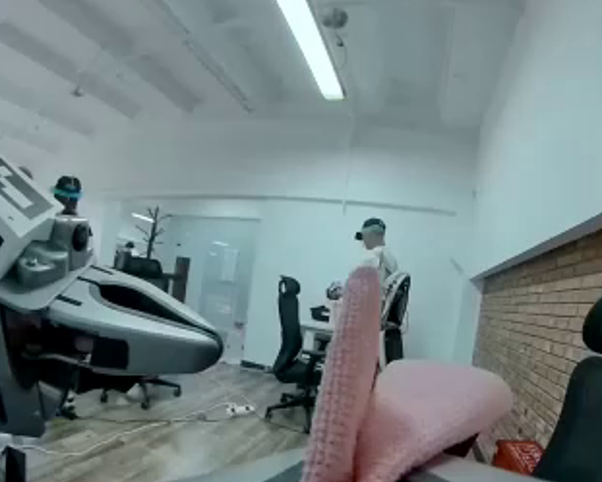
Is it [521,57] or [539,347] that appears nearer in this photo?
[539,347]

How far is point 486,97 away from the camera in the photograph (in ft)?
8.786

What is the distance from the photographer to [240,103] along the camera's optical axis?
3982 mm

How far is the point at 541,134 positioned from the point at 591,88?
548 mm

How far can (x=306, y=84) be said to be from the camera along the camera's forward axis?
140.41 inches

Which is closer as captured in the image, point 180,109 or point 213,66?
point 213,66

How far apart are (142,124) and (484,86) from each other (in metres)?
5.400

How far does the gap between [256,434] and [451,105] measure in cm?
384.4

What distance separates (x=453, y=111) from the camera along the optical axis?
121.32 inches

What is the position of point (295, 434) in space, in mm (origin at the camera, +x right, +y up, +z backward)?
(-88, -1463, -1920)

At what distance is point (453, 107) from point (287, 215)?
2.443m

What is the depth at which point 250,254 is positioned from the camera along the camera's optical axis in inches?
158.74

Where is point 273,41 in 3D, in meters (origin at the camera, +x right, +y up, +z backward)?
(-0.345, 2.154, -2.963)

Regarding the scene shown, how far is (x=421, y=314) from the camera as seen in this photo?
300.2 cm

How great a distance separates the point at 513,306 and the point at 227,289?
3.513m

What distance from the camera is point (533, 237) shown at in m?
1.190

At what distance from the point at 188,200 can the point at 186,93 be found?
1617 millimetres

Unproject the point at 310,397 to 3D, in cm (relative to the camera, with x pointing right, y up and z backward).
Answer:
(5.4, -139.1, -235.1)

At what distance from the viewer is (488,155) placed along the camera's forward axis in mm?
2494

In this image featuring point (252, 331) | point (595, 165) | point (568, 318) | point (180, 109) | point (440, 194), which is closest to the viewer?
point (595, 165)

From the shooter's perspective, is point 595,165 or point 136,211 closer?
point 595,165

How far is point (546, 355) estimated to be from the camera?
1.025m

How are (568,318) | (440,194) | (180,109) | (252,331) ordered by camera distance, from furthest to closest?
1. (180,109)
2. (252,331)
3. (440,194)
4. (568,318)
